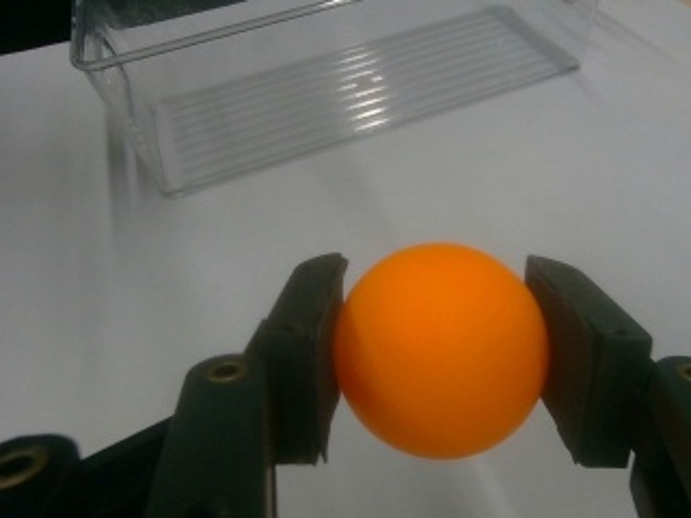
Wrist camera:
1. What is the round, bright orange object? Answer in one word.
Ball
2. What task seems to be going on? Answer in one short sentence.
The gripper is holding an orange ball, probably to put it in the clear container.
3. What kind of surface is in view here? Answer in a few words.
A plain white surface
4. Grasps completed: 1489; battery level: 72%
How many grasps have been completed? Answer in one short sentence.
1489 grasps have been completed.
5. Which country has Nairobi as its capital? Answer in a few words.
Kenya
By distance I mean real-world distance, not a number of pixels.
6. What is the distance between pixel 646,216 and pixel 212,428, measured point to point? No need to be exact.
21 centimeters
